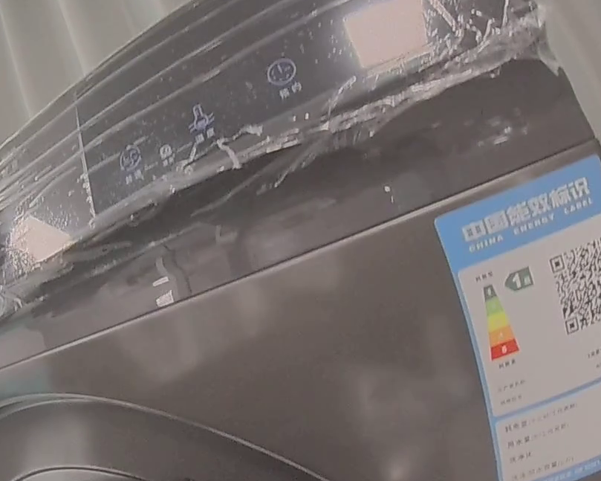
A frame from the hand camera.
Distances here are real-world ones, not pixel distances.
Measured point to point, point (485, 332) and point (327, 386) are 2.4 inches apart.
Measured point to point, point (405, 161) and point (495, 475) are 4.8 inches apart.
Measured point to point, point (306, 239) and point (296, 309) are 1.0 inches apart.
In this image, the depth of point (306, 239) is roughly 5.7 inches.
